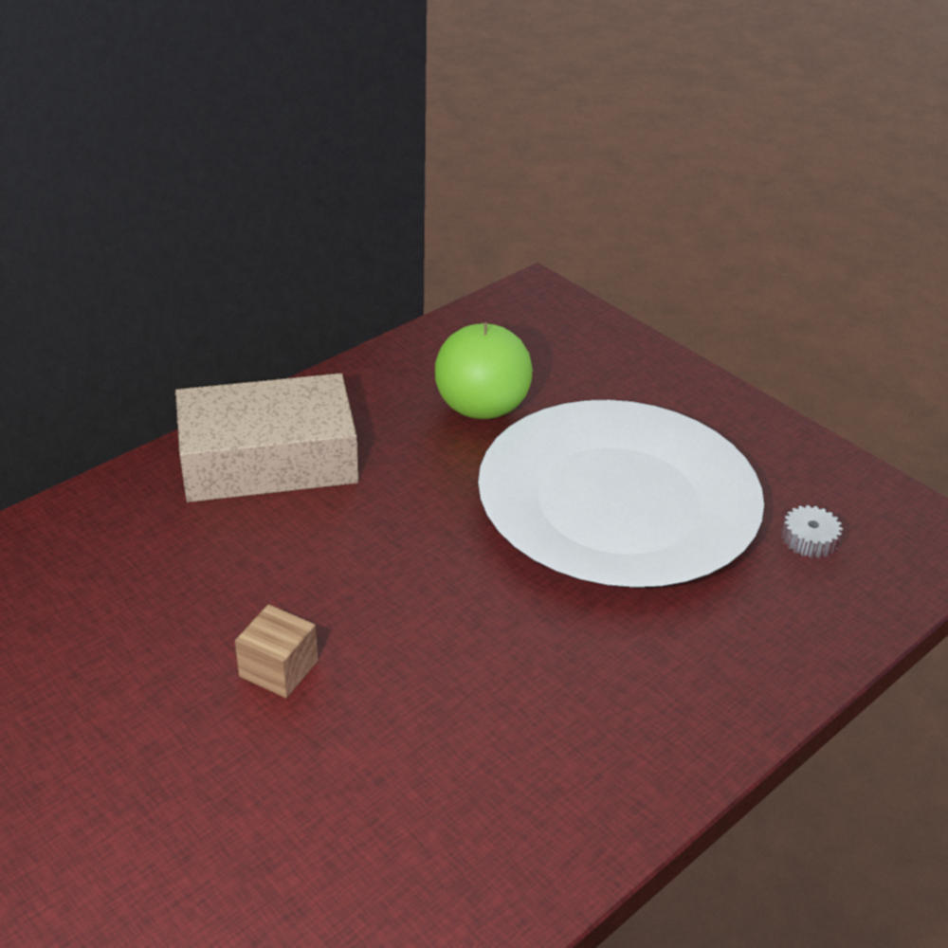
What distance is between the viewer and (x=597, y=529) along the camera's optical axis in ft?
3.152

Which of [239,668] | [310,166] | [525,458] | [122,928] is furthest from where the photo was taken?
[310,166]

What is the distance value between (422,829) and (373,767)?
53mm

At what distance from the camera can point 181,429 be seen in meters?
0.966

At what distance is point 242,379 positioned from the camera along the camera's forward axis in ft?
4.328

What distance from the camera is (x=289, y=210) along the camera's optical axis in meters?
1.250

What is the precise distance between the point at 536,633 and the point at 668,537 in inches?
5.49

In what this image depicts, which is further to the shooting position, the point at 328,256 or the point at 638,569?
the point at 328,256

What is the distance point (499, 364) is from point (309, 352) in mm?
402

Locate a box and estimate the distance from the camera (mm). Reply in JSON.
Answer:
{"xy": [265, 437], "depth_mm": 962}

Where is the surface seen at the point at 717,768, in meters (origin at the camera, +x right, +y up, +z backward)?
(0.150, -0.182, -0.803)

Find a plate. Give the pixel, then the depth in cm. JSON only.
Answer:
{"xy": [621, 493], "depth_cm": 99.3}

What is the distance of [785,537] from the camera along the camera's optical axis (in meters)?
0.958

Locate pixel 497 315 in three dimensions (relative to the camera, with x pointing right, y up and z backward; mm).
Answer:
(21, 145, -1184)

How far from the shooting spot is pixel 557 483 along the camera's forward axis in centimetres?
100.0

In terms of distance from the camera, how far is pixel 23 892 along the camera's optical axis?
722 mm

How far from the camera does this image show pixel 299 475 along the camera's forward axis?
0.980 meters

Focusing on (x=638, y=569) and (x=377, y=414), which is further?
(x=377, y=414)

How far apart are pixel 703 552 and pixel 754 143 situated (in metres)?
2.238
